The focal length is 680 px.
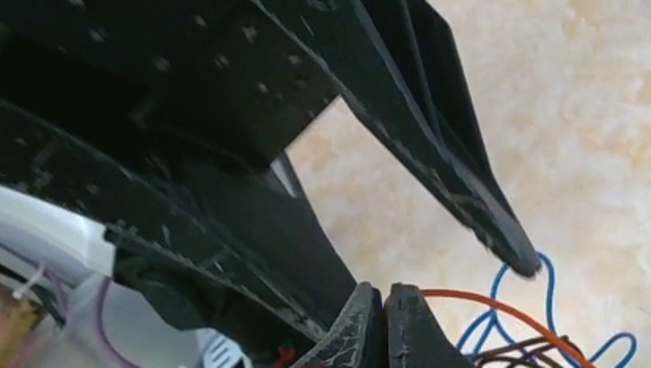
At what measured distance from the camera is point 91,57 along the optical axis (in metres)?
0.154

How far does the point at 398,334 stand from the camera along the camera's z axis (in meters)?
0.110

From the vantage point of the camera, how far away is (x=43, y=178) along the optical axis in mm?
154

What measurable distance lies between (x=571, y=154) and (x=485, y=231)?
0.984ft

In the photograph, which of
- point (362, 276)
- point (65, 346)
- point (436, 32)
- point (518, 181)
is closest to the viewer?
point (436, 32)

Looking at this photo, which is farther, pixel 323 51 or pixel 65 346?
pixel 65 346

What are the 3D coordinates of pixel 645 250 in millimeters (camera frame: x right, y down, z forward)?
(172, 36, 347)

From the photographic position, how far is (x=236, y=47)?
0.168 metres

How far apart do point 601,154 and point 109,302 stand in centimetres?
51.0

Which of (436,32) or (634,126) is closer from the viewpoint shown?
(436,32)

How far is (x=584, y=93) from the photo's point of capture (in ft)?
1.471

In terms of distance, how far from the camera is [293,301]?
164 mm

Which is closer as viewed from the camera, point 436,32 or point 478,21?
point 436,32

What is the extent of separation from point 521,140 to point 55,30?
0.369m

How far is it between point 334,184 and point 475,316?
21.7cm

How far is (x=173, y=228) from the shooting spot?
160 millimetres

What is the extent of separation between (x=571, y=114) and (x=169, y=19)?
1.155 ft

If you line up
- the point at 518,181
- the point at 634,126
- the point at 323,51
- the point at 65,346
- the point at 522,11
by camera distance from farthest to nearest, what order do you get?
the point at 65,346, the point at 522,11, the point at 518,181, the point at 634,126, the point at 323,51

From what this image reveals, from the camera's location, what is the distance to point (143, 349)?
61.4 cm

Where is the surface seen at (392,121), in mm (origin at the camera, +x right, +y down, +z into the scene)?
(15, -13, 144)

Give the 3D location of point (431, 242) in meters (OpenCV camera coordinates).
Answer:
(0.074, 0.041, 0.462)

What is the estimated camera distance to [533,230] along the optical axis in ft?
1.338

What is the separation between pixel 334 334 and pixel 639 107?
36.4 cm
